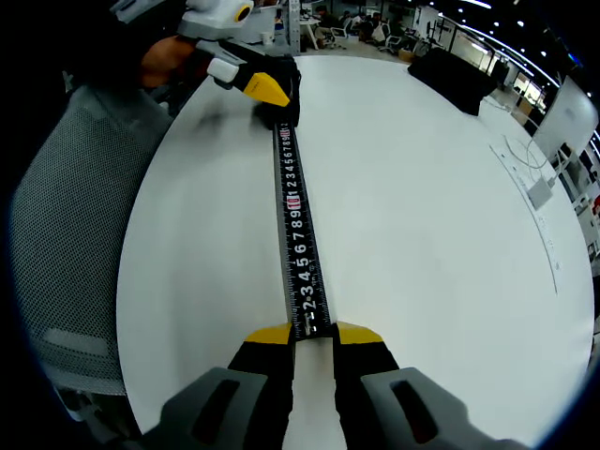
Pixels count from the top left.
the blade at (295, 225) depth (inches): 5.6
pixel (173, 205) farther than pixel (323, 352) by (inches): 2.3
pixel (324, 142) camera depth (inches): 8.1
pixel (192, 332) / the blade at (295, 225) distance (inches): 4.6
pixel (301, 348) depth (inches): 4.6
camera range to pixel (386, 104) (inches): 10.1
